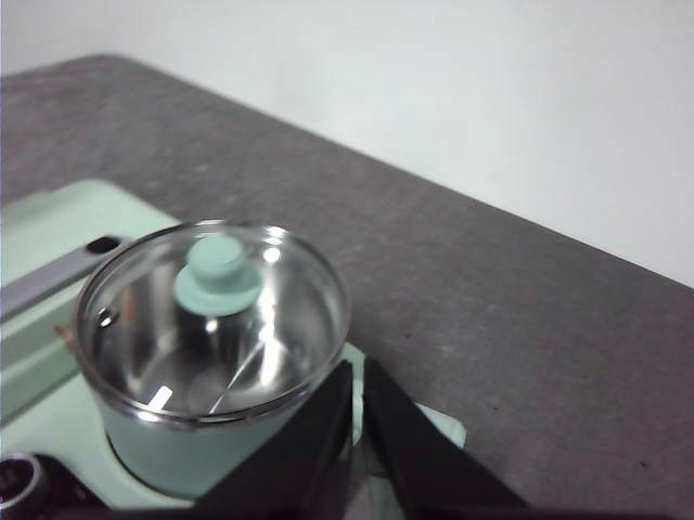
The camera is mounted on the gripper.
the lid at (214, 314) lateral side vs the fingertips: Left.
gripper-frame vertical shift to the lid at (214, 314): 0.057 m down.
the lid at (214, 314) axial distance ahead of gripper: 0.141 m.
